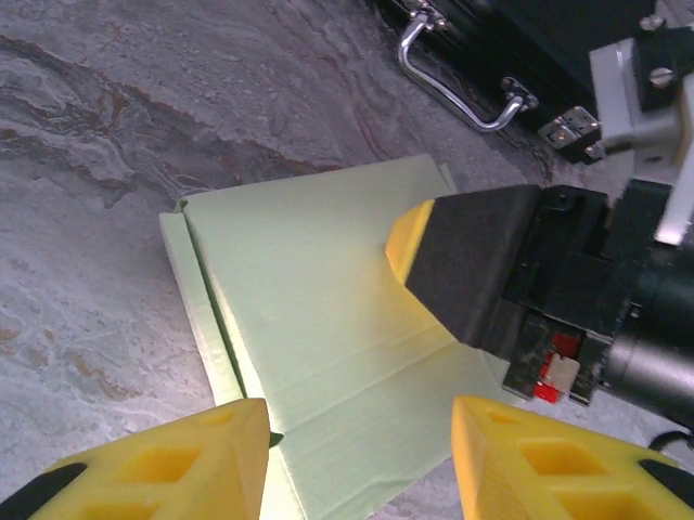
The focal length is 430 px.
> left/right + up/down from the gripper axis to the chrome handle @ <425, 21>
Right by 4.7 cm, up by 9.6 cm.
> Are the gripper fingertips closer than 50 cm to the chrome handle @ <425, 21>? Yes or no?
Yes.
